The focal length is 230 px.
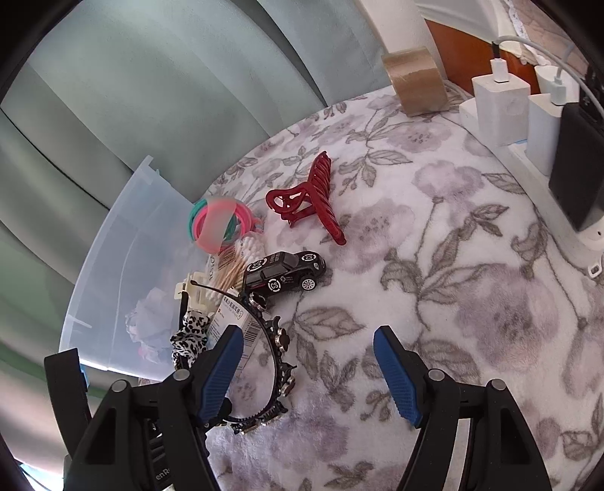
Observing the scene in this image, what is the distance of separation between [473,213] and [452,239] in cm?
3.0

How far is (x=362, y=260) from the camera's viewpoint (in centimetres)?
17.6

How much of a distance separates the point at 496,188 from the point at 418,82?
135 mm

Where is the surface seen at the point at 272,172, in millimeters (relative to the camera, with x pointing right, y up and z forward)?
(-51, 143, 331)

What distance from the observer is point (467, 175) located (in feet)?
0.490

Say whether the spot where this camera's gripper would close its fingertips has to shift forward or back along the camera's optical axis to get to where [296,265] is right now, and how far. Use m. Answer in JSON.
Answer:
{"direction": "forward", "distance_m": 0.053}

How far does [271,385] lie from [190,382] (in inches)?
4.53

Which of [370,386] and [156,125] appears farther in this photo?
[156,125]

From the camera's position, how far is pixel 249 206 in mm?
322

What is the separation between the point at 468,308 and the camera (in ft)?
0.377

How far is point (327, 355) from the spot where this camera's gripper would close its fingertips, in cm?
4.1

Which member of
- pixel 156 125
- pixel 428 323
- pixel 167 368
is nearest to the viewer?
pixel 428 323

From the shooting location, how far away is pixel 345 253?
0.188 m

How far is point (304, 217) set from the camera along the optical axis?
9.35 inches

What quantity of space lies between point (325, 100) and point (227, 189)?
0.243 metres

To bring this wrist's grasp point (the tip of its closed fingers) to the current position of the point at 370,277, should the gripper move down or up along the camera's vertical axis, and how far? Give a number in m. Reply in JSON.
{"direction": "up", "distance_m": 0.029}

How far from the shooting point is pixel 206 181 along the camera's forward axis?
445 millimetres

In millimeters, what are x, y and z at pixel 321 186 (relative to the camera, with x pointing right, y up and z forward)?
(14, 77, 214)

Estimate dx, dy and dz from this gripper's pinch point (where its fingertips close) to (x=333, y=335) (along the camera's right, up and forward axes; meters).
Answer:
(0.019, -0.013, 0.032)

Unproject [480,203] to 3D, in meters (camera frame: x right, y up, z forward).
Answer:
(0.132, 0.048, 0.134)

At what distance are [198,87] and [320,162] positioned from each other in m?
0.262

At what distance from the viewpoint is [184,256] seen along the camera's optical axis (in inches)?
11.60

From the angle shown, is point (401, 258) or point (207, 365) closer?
point (207, 365)

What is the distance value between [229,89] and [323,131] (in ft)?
0.540

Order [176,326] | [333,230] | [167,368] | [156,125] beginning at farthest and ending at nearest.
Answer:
[156,125] > [176,326] > [167,368] > [333,230]

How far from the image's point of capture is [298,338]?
178 millimetres

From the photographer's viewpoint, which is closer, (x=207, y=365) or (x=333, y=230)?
(x=207, y=365)
